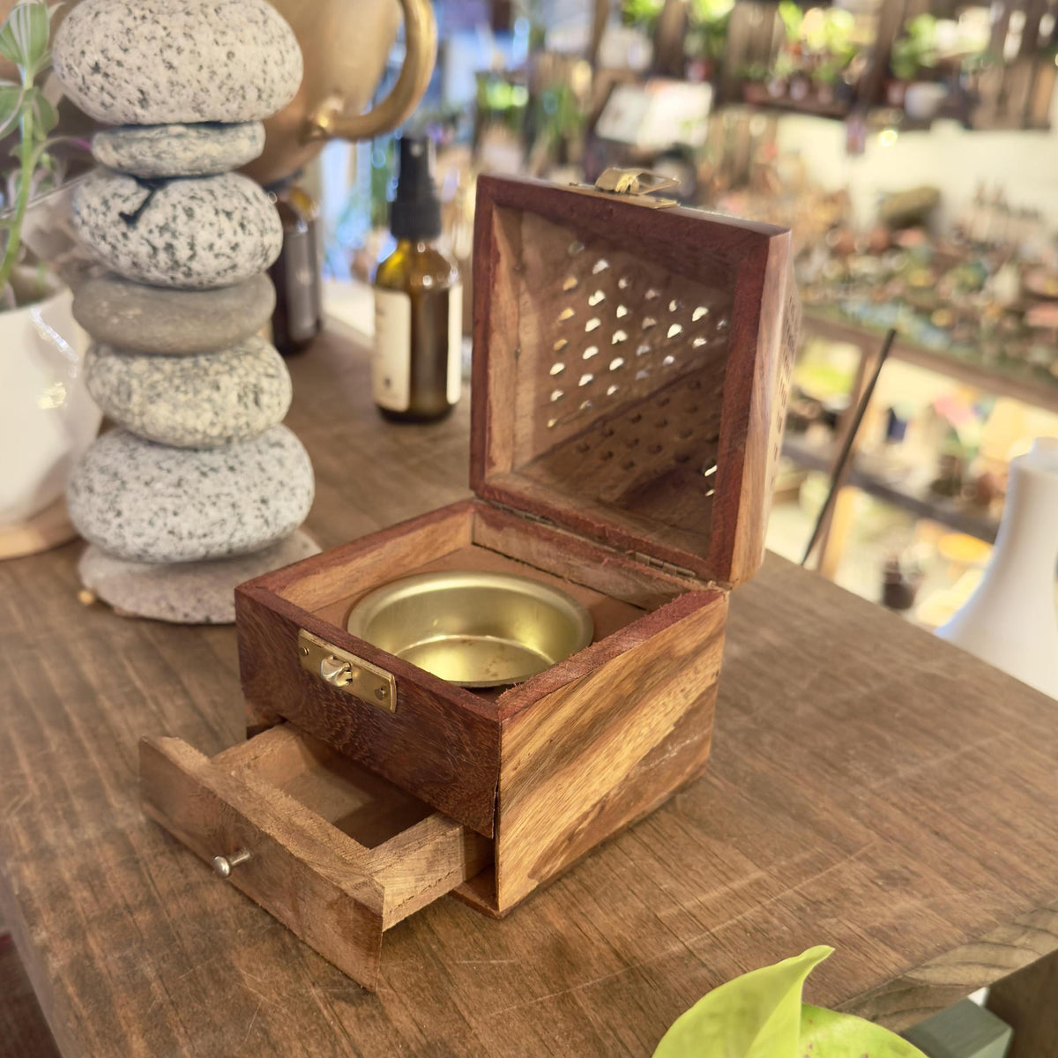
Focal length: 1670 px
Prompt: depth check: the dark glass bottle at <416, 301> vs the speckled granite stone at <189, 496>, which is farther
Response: The dark glass bottle.

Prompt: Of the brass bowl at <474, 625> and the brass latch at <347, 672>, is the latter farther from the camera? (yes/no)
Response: No.

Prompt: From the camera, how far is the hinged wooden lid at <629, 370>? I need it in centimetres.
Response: 43.2 centimetres.

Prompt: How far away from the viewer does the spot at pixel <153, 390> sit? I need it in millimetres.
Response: 444 millimetres.

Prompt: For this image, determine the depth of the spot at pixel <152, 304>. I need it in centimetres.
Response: 43.9 centimetres.

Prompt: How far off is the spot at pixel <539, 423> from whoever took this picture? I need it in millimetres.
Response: 445 millimetres.

